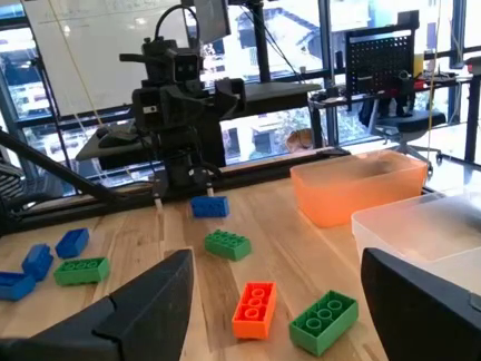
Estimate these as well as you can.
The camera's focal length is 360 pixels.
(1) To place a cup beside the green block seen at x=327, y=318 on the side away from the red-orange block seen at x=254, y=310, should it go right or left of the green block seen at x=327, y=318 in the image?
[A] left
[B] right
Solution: [B] right
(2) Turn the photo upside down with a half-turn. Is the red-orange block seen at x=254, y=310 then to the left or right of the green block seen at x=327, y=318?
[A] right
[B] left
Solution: [A] right
